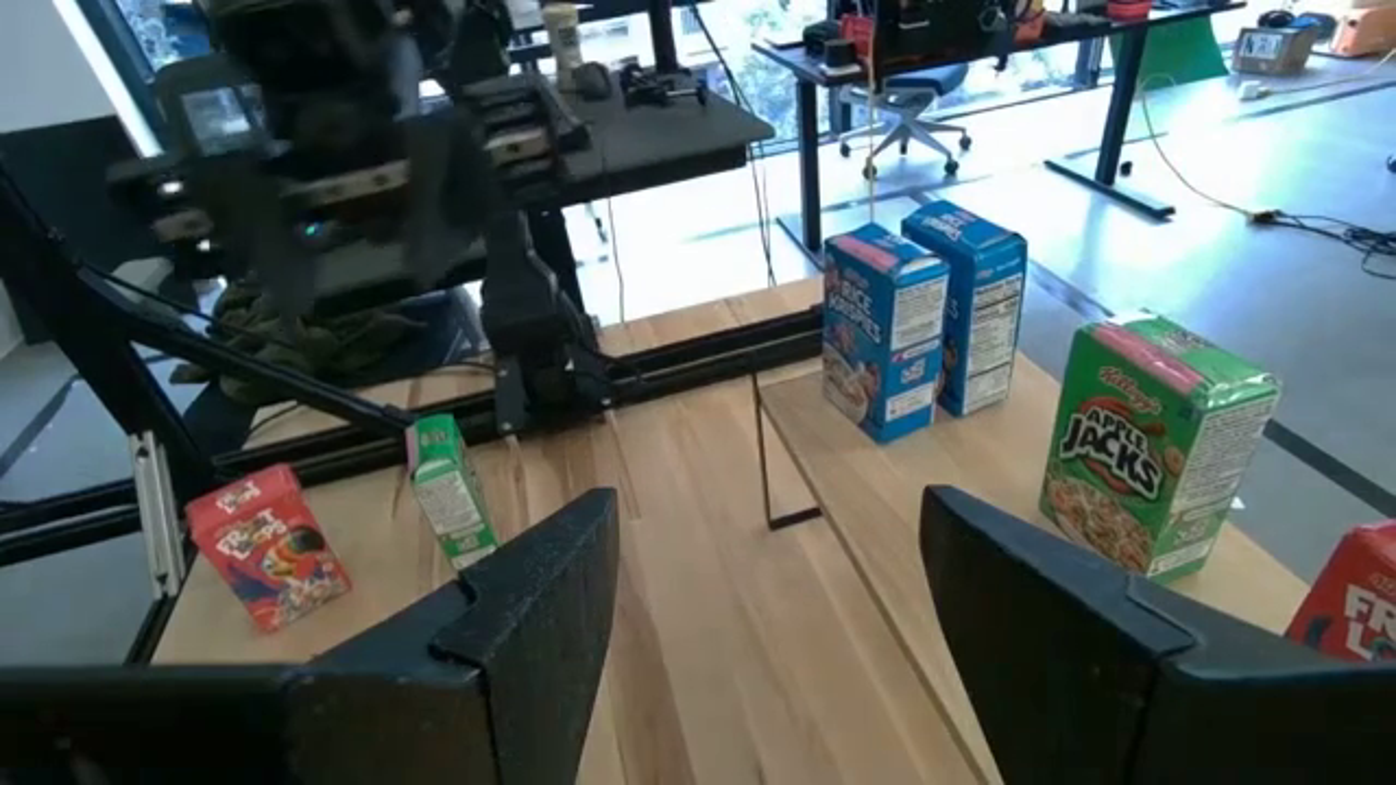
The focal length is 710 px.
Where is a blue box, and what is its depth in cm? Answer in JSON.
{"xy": [982, 249], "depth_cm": 40.9}
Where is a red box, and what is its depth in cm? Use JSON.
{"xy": [254, 530], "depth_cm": 54.3}
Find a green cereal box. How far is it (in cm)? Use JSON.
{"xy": [1165, 406], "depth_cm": 30.0}
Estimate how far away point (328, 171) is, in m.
0.309
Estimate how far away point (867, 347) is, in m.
0.446
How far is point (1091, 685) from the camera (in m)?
0.065
